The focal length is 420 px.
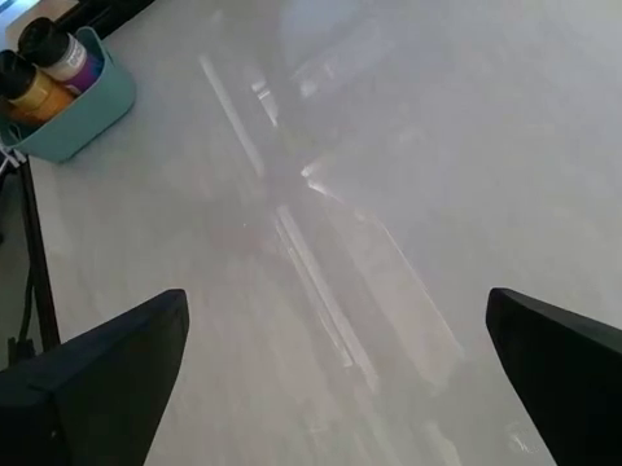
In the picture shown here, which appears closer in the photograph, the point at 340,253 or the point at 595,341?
the point at 595,341

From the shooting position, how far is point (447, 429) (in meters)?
0.286

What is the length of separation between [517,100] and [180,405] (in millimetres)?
379

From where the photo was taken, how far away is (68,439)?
0.061 metres

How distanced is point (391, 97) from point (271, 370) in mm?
261

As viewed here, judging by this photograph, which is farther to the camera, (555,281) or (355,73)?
(355,73)

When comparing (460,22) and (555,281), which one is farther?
(460,22)

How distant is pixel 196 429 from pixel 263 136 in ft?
0.895

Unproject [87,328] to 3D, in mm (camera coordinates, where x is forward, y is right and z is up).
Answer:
(415, -225, -96)

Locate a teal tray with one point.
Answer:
(88, 117)

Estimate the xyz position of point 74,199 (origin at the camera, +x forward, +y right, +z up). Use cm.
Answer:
(48.2, -27.6, 3.9)

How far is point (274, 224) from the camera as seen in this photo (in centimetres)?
38.1

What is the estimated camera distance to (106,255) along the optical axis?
43.7cm

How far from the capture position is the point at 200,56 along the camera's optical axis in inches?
19.17

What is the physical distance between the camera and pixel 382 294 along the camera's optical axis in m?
0.329

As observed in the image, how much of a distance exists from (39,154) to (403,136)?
40.9 centimetres

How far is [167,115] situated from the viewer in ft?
1.554

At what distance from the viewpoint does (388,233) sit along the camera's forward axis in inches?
13.51
